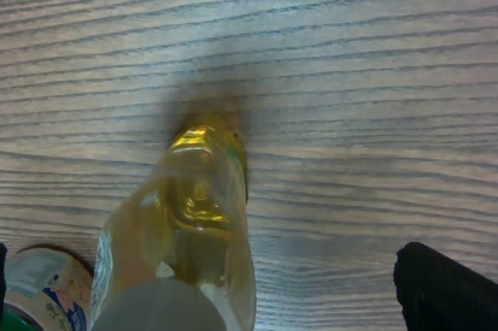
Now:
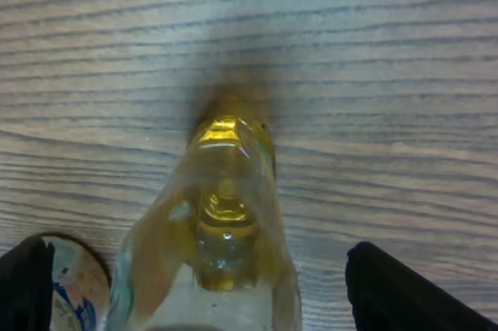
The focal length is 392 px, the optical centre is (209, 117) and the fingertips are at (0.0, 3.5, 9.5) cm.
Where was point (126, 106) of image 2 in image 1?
[109, 122]
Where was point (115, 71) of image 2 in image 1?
[98, 91]
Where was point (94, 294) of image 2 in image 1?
[84, 299]
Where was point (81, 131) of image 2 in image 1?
[68, 147]
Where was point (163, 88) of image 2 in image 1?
[143, 104]
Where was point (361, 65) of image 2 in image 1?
[320, 77]
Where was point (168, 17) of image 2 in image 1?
[145, 40]
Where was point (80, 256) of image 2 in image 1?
[70, 265]
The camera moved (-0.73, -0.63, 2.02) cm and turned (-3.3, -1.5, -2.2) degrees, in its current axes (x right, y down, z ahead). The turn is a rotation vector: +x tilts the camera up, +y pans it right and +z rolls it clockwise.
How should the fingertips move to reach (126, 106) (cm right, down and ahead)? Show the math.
In image 1: (109, 122)
Lens distortion: small
With the camera's turn undone = (109, 122) rotated by (3.3, 1.5, 2.2) degrees = (120, 96)
Shift in y = 96 - 106 = -10 px
Pixels from centre = 96 - 117 = -21 px
Depth = (focal length × move down - pixels from centre × move ahead) / shift = (392 × (-0.63) - (-21) × 2.02) / (-10) = (-246.96 - (-42.42)) / (-10) = -204.54 / (-10) = 20.5 cm
Right of the camera = (x - centre x) × depth / focal length = (126 - 209) × 20.5 / 392 = -4.3 cm
Down from the camera = (y - centre y) × depth / focal length = (106 - 117) × 20.5 / 392 = -0.6 cm
Offset = (right, down, depth) - fingertips = (-4.3, -0.6, 20.5) - (0.0, 3.5, 9.5) = (-4.3, -4.1, 11.0) cm
Is that point where the fingertips would close? no
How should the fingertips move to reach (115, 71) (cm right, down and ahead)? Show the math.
In image 1: (98, 91)
Lens distortion: small
With the camera's turn undone = (98, 91) rotated by (3.3, 1.5, 2.2) degrees = (110, 64)
Shift in y = 64 - 71 = -7 px, too small to triangulate
Estimated depth ≈ 20.5 cm
Right of the camera = (x - centre x) × depth / focal length = (115 - 209) × 20.5 / 392 = -4.9 cm
Down from the camera = (y - centre y) × depth / focal length = (71 - 117) × 20.5 / 392 = -2.4 cm
Offset = (right, down, depth) - fingertips = (-4.9, -2.4, 20.5) - (0.0, 3.5, 9.5) = (-4.9, -5.9, 11.0) cm
Is that point where the fingertips would close? no
